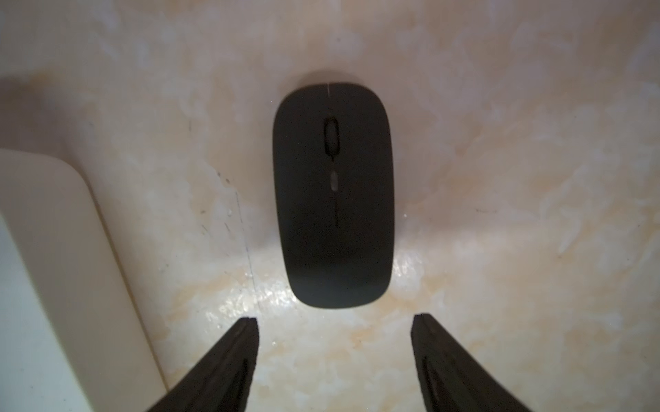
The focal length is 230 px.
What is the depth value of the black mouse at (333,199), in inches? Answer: Roughly 4.4 inches from the viewpoint.
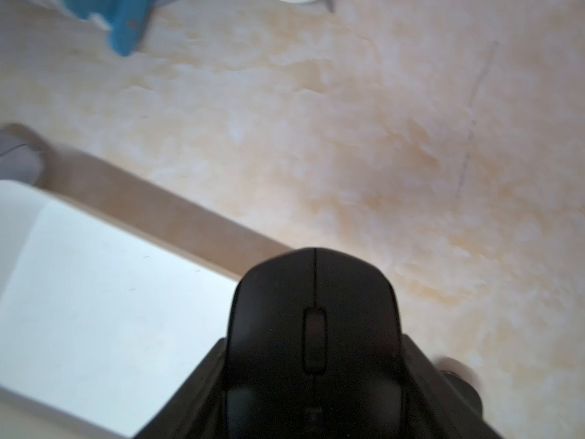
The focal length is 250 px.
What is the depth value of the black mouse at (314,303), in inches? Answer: Roughly 2.9 inches from the viewpoint.
